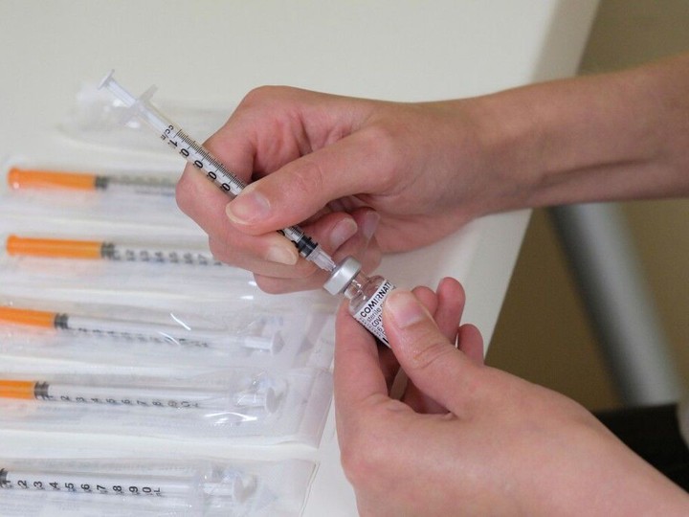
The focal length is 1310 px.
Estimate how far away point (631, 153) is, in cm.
55.6
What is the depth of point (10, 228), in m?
0.540
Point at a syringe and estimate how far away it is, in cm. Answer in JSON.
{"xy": [207, 162], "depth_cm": 47.9}
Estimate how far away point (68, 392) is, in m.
0.480
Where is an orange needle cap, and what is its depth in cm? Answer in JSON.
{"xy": [50, 179], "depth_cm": 55.1}
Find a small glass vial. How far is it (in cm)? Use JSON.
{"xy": [361, 295], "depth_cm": 46.5}
